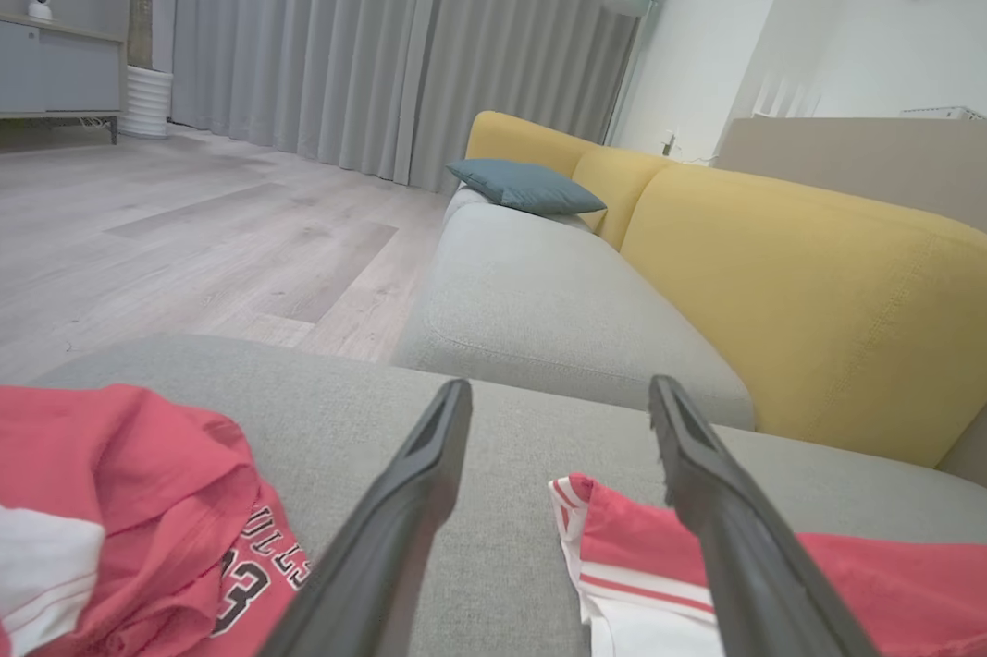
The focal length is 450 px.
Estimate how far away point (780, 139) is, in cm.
140.7
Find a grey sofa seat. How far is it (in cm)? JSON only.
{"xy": [324, 409], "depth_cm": 33.8}
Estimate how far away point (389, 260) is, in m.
1.801
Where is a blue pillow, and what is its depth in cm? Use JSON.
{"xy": [525, 188], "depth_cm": 161.6}
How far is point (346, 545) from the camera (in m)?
0.065
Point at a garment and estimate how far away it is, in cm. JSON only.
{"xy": [123, 557], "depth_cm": 18.1}
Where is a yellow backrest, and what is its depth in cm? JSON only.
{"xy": [858, 301], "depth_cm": 63.9}
